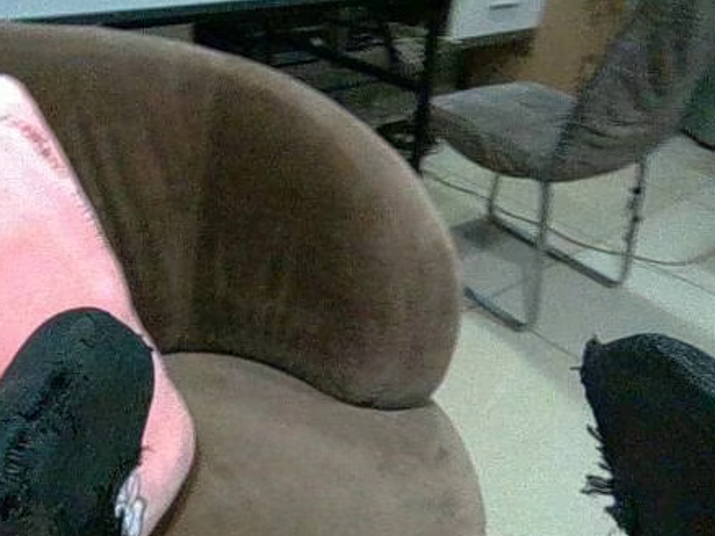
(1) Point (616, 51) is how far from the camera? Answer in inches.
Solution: 48.9 in
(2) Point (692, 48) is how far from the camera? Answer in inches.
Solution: 49.1 in
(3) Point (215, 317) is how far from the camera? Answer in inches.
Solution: 31.9 in
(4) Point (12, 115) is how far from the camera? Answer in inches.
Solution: 20.4 in
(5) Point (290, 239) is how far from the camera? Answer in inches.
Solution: 29.4 in
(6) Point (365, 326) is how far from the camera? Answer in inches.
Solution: 28.7 in
